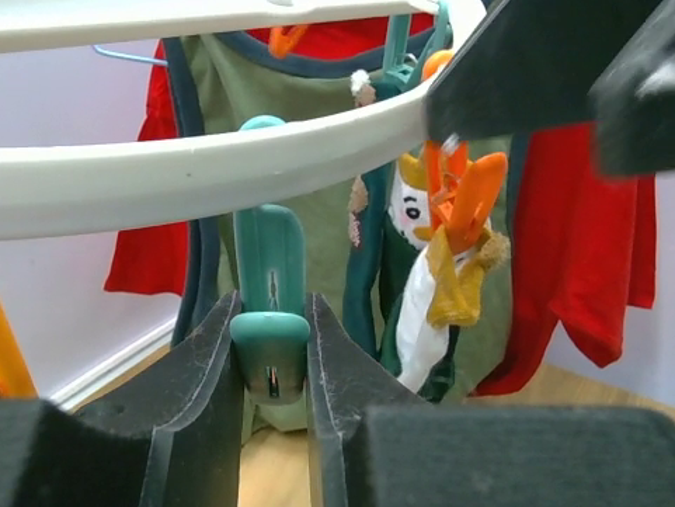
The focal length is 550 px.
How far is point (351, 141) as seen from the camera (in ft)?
0.373

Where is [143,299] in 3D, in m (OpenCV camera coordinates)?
(-0.261, 0.063, 0.727)

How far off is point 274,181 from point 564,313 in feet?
1.339

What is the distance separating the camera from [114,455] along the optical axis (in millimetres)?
44

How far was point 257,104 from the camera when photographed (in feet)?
1.383

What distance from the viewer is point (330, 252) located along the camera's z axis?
1.574 ft

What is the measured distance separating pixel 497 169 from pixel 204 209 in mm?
101

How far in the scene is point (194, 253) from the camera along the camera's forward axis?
0.477 meters

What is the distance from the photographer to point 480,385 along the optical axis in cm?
52.0

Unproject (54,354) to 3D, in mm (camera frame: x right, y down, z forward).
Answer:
(-337, 121, 634)

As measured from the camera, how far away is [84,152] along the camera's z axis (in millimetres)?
86

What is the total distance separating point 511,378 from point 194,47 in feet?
1.298

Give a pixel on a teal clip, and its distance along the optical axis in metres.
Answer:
(270, 266), 0.113 metres

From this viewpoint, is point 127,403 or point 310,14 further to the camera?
point 310,14

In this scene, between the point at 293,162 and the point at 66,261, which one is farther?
the point at 66,261

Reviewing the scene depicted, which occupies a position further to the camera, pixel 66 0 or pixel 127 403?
pixel 66 0

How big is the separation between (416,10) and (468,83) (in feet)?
0.359

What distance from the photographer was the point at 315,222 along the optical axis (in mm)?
469
